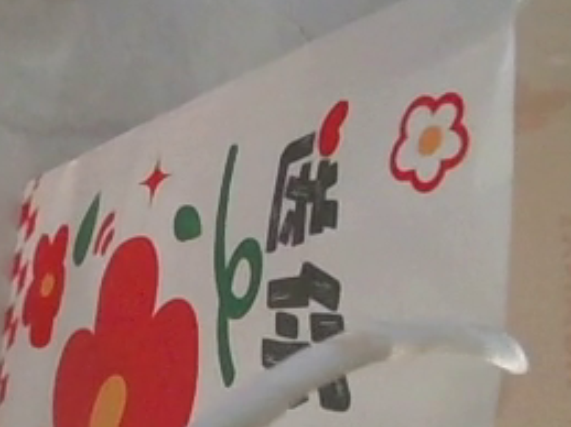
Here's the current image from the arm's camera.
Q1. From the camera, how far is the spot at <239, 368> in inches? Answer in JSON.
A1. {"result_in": 7.5}

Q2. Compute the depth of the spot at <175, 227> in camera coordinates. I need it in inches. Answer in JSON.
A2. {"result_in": 8.9}

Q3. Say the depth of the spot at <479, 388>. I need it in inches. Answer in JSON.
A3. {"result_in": 5.1}

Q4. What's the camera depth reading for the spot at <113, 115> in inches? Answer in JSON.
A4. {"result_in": 15.5}

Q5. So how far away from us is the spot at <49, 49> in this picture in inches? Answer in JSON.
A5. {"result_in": 14.9}

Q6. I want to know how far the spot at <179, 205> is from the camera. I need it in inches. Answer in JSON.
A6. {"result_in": 8.9}

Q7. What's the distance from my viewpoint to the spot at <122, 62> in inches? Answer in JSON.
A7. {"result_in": 15.8}

